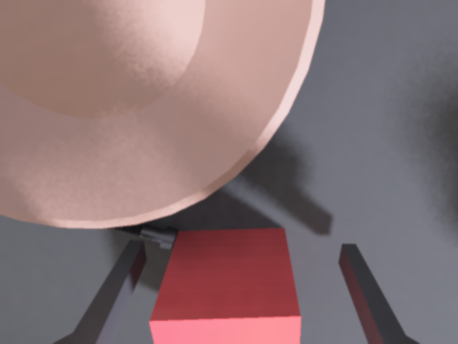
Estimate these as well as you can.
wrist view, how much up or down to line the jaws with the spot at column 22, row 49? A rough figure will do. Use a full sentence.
To bring the jaws onto the spot at column 22, row 49 vertically in the wrist view, the gripper should travel 76mm up.
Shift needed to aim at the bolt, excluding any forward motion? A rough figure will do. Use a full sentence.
To face the bolt head-on, the hand should translate 37mm to the left and 6mm up.
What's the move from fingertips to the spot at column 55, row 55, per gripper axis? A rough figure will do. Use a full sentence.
For the tool tip to get to the spot at column 55, row 55, move it 60mm to the left, 74mm up and 8mm forward.
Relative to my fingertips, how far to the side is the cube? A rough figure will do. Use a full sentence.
Taken left-right from the claw, the cube is located 5mm to the left.
